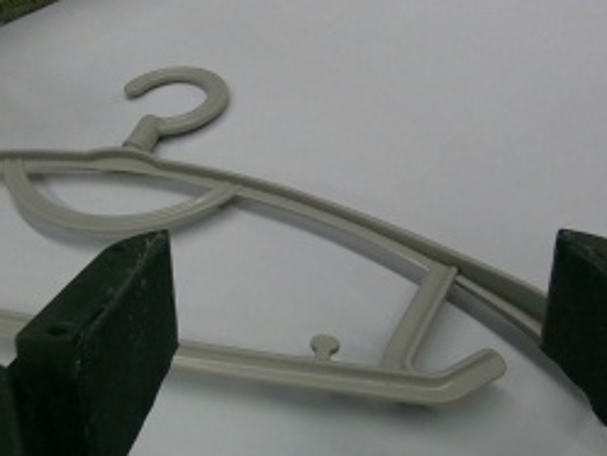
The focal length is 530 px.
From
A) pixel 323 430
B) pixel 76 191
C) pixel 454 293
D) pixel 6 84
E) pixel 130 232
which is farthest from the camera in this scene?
pixel 6 84

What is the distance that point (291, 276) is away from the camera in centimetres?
21.9

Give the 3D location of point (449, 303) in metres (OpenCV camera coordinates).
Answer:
(0.057, 0.029, 0.205)

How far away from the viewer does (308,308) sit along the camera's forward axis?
0.208 meters

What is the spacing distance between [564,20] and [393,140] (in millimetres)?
160

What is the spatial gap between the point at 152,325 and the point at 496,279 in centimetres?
15.5

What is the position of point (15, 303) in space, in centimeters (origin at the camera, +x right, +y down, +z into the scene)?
(-11.8, 3.1, 21.9)

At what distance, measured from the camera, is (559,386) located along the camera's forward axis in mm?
180

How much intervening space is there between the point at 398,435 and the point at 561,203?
0.427 ft

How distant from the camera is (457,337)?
195 mm

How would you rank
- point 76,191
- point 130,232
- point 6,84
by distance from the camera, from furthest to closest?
point 6,84 → point 76,191 → point 130,232

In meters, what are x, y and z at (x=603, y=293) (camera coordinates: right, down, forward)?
(0.046, 0.010, 0.081)

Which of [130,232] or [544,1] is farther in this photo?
[544,1]

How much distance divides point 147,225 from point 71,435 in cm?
17.6

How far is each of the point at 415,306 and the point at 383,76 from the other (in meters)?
0.154

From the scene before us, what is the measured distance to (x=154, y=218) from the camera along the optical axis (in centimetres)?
23.9

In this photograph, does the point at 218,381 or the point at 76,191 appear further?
the point at 76,191

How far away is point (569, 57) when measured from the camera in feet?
1.001

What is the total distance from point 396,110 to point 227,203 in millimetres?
106

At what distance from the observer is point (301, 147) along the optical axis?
270 mm

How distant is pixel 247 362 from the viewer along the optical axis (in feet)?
0.620

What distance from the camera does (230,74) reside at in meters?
0.317

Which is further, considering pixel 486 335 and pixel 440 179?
pixel 440 179
